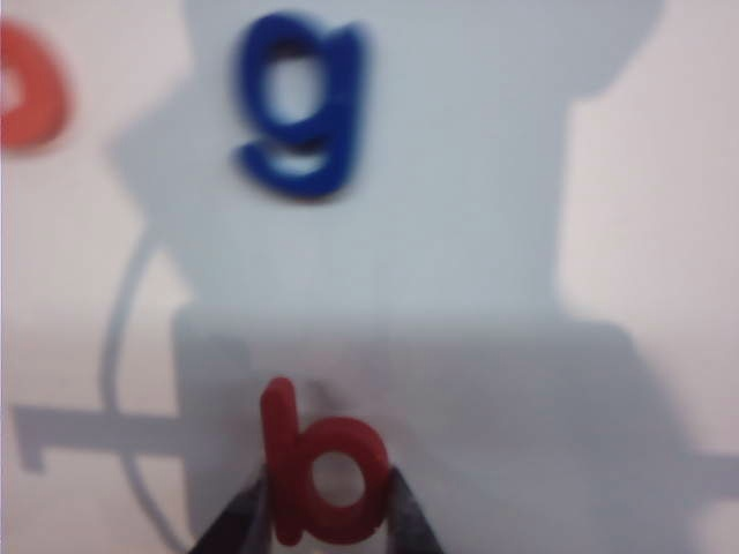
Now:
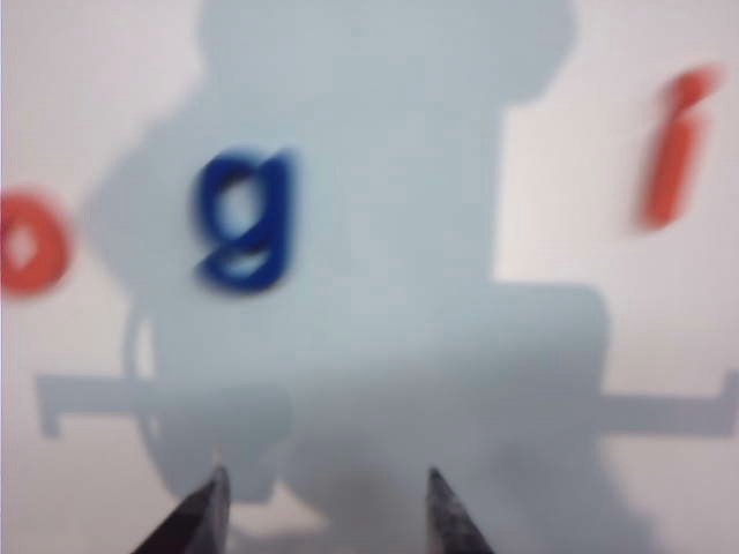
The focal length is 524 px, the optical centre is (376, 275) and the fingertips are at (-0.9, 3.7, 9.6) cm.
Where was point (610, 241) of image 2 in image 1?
out of view
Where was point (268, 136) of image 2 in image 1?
out of view
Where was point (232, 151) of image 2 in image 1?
[289, 13]
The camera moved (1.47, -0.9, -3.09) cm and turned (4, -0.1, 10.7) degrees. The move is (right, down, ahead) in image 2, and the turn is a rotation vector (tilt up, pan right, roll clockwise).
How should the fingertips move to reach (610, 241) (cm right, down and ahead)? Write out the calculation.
Same point in image 1: out of view, so can't triangulate
Estimated depth ~ 12.7 cm
Right of the camera = (x - centre x) * depth / focal length = (610 - 376) * 12.7 / 524 = 5.7 cm
Down from the camera = (y - centre y) * depth / focal length = (241 - 275) * 12.7 / 524 = -0.8 cm
From the fingertips = (right, down, depth) - fingertips = (5.7, -0.8, 12.7) - (-0.9, 3.7, 9.6) = (6.6, -4.5, 3.1) cm
If I closed now, would that point be between the fingertips? no
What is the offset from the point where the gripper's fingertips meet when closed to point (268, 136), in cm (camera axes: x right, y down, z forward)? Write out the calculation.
Same point in image 1: out of view, so can't triangulate
Estimated depth ~ 12.6 cm
Right of the camera = (x - centre x) * depth / focal length = (268 - 376) * 12.6 / 524 = -2.6 cm
Down from the camera = (y - centre y) * depth / focal length = (136 - 275) * 12.6 / 524 = -3.3 cm
From the fingertips = (right, down, depth) - fingertips = (-2.6, -3.3, 12.6) - (-0.9, 3.7, 9.6) = (-1.7, -7.0, 3.0) cm
If I closed now, would that point be between the fingertips? no
